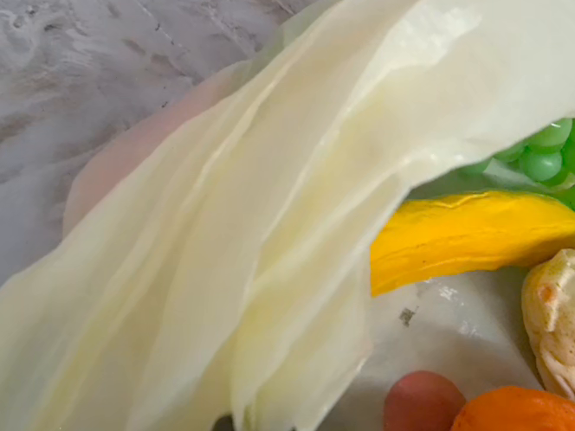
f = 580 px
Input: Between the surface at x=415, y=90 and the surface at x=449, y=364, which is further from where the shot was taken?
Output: The surface at x=449, y=364, I'd say.
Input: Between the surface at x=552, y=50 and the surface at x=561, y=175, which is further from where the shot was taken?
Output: The surface at x=561, y=175, I'd say.
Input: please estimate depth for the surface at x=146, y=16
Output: 9.3 inches.
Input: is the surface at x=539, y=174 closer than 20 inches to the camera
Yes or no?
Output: Yes.
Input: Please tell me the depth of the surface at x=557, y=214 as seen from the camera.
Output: The depth is 9.6 inches.
